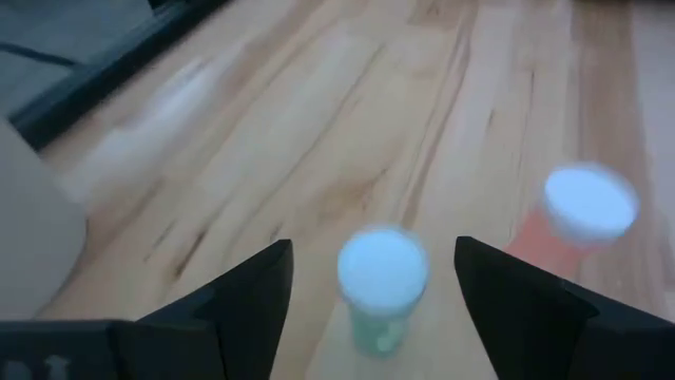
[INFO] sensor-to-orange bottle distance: 103 mm
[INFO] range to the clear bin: Can't see any clear bin
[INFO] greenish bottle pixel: column 382, row 285
